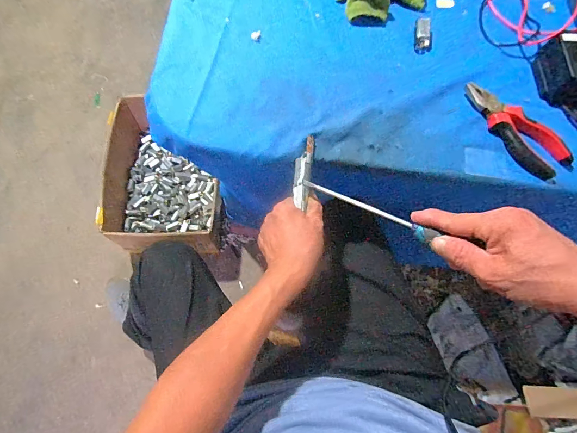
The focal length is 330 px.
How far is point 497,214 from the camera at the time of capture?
29.0cm

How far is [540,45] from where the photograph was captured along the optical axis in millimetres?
507

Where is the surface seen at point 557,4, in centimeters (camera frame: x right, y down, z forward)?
(40.1, -31.8, 56.4)

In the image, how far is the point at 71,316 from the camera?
0.90 meters

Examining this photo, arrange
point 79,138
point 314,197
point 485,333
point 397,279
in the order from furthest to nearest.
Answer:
point 79,138
point 485,333
point 397,279
point 314,197

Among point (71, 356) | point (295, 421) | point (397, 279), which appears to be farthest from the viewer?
point (71, 356)

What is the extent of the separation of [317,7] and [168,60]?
9.39 inches

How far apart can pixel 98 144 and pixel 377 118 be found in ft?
3.30

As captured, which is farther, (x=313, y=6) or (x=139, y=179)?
(x=139, y=179)

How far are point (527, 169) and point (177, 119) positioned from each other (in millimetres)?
455

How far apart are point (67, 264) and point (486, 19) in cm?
114.6

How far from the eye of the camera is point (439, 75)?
1.655 feet

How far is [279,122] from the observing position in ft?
1.47

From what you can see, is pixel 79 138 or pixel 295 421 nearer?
pixel 295 421

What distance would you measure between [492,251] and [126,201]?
0.94 meters

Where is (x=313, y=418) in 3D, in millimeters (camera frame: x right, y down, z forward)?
(25, 212, 336)

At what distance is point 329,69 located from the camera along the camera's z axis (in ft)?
1.59

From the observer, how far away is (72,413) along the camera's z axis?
0.82 meters

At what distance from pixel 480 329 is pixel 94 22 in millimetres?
1717

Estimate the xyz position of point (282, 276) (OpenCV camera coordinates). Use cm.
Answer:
(-0.8, 6.4, 34.9)

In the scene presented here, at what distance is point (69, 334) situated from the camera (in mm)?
881

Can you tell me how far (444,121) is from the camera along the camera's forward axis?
480 millimetres

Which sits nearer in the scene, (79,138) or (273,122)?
(273,122)
